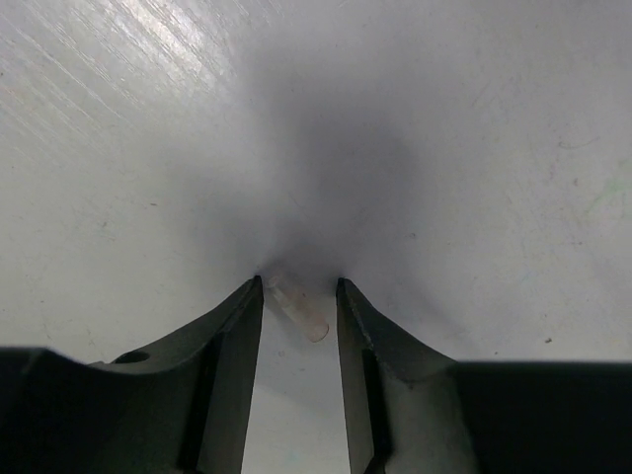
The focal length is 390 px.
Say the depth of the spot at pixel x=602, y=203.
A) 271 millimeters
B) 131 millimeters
B)

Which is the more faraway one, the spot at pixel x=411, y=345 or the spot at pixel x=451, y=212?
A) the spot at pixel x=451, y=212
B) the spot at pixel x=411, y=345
A)

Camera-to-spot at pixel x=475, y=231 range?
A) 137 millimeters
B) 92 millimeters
A)

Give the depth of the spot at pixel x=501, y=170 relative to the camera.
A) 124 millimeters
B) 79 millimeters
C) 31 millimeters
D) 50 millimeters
A)

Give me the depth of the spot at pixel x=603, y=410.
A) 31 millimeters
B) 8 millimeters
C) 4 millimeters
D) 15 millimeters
A)

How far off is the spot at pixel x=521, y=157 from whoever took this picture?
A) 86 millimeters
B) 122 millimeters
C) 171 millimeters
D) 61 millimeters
B)

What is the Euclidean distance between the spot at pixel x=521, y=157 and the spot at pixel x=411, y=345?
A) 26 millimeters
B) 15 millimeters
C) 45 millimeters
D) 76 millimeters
D)

